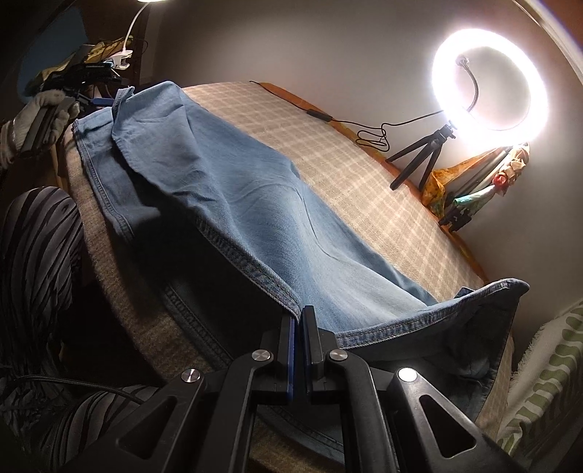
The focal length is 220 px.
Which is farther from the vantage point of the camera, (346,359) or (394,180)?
(394,180)

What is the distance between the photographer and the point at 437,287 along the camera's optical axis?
1.109ft

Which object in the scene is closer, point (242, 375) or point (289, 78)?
point (242, 375)

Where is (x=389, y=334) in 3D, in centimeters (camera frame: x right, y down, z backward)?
(6.5, 5.4, -13.2)

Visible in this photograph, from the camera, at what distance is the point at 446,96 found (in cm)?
30.8

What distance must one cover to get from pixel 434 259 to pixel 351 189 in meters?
0.215

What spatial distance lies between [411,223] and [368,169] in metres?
0.146

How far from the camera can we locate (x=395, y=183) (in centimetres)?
43.7

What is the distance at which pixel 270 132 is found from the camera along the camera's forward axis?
358 mm

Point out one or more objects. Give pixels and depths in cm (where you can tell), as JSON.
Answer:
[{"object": "checked bed", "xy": [364, 174], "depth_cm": 41.5}, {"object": "ring light", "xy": [488, 87]}]

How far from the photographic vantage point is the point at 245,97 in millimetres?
408

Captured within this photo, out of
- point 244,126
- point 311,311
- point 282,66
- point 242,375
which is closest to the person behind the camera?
point 242,375

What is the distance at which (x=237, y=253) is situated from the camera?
122 millimetres

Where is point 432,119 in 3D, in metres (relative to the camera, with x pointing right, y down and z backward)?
(0.326, -0.309, -0.372)

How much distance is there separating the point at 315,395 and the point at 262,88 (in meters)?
0.657

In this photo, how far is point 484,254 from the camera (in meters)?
0.487

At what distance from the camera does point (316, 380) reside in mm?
69

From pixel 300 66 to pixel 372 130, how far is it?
0.264 metres
